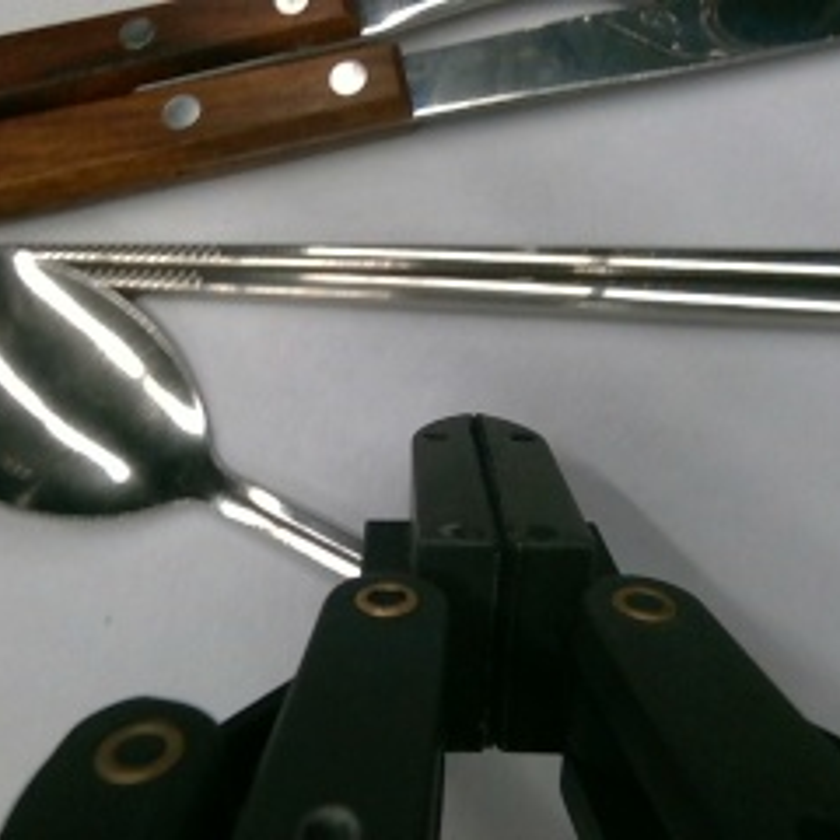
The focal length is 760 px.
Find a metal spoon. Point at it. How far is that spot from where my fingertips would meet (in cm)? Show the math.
Where the fingertips would meet: pixel (454, 464), depth: about 11.2 cm
Metal spoon: pixel (26, 383), depth: about 11.7 cm
Forward = object depth - fingertip depth = 11.7 - 11.2 = 0.5 cm
Right of the fingertips: about -6.6 cm
Down from the fingertips: about -1.2 cm
Total distance = sqrt(forward^2 + right^2 + down^2) = sqrt(0.5^2 + (-6.6)^2 + (-1.2)^2) = 6.7 cm
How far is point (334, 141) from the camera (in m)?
0.13
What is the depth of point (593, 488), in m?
0.11
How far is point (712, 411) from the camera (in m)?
0.11
